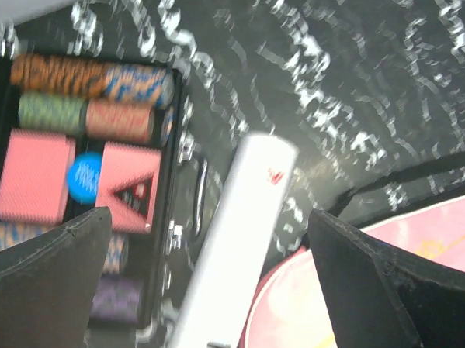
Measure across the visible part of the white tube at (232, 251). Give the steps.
True size ≈ 6.1 cm
Edge pixels: (204, 241), (263, 262)
Size in the image = √((263 − 204)² + (262 − 241)²) = 63 px
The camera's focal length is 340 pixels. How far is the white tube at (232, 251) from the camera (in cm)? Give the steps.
Distance from the camera = focal length × true size / size in the image = 340 × 6.1 / 63 = 32.9 cm
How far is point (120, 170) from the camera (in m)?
0.369
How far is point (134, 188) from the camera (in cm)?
36.9
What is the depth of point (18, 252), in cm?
9.2
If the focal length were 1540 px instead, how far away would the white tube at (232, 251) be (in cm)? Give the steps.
Distance from the camera = focal length × true size / size in the image = 1540 × 6.1 / 63 = 149.1 cm
